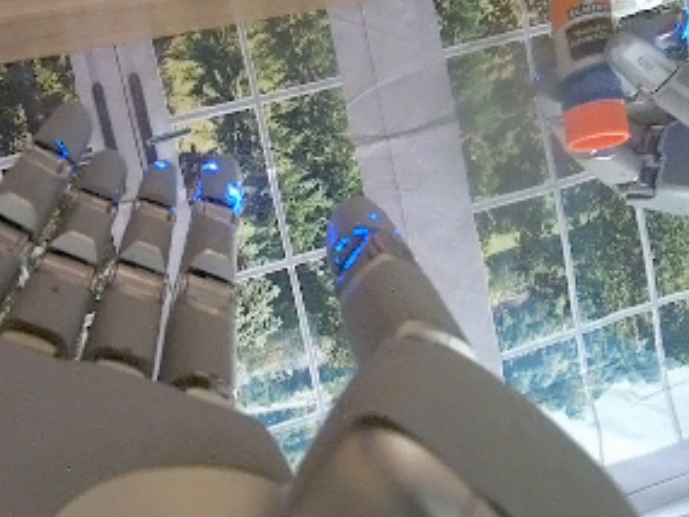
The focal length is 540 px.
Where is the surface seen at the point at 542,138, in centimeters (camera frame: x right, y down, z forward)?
(25.6, -15.4, 83.7)

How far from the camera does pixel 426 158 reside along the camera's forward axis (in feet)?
2.521

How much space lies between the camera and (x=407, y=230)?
2.515 feet

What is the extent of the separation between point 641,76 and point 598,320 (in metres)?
0.649

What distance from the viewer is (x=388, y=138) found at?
0.743 m

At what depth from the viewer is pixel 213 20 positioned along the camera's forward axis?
0.596 metres

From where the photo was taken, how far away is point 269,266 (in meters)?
0.695

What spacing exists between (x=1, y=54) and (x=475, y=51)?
1.956 feet

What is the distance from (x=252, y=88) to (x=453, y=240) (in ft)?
1.091

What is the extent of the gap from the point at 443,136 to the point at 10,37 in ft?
1.793

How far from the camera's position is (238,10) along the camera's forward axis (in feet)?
1.917

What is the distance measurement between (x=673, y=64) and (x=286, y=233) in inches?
17.94

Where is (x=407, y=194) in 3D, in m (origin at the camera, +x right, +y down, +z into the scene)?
(0.074, -0.079, 0.761)

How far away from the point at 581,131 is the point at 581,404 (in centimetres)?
67.4

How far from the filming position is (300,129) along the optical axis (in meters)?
0.692

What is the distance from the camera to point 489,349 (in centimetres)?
83.6

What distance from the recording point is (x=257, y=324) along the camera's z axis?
69.7 cm

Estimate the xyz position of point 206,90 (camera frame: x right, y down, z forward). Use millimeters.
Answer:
(-168, -190, 636)
